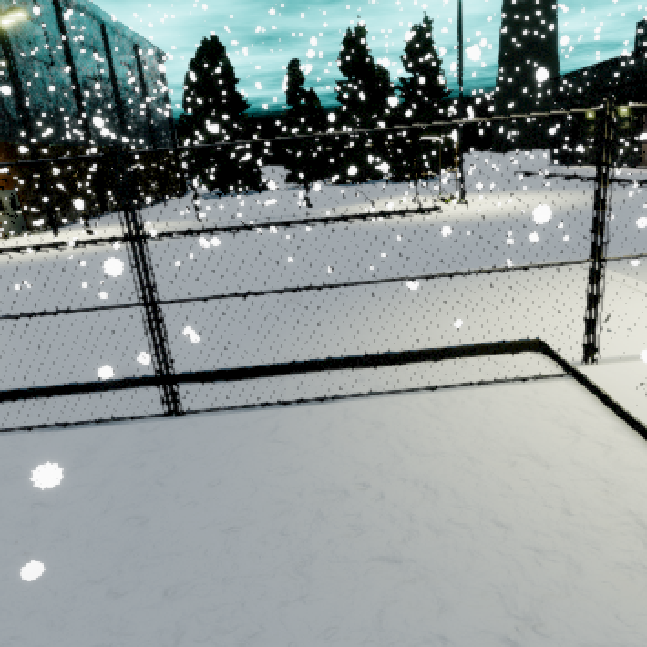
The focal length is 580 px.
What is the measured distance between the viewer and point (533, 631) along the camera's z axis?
332 cm

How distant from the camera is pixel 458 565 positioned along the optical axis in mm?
3970

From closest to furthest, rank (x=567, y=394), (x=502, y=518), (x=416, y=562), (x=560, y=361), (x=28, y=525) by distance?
1. (x=416, y=562)
2. (x=502, y=518)
3. (x=28, y=525)
4. (x=567, y=394)
5. (x=560, y=361)

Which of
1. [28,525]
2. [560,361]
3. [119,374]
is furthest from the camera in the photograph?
[119,374]

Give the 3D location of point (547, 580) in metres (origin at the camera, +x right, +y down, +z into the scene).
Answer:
(1.53, 1.76, 3.72)

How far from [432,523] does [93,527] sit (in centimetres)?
292

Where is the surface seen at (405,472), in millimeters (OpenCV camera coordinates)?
(777, 1417, 5296)

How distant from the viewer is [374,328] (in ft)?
31.3

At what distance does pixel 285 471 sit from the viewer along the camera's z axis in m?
5.57

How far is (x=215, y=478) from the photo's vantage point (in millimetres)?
5585

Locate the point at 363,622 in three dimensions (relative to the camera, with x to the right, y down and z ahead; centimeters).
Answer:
(26, 194, 355)

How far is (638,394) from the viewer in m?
6.09

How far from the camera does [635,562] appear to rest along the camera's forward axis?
12.4ft

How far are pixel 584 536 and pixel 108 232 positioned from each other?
30.8 m

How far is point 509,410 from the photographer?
6371 millimetres

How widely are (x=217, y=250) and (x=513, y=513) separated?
1939 cm

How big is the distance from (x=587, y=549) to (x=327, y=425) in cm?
318

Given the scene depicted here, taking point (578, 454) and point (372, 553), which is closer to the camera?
point (372, 553)

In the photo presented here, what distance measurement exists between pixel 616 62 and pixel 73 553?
174ft

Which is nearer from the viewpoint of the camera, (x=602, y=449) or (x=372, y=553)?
(x=372, y=553)

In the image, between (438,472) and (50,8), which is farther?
(50,8)

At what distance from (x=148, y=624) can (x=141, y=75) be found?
70759mm

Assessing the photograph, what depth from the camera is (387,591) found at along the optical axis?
3.78 meters
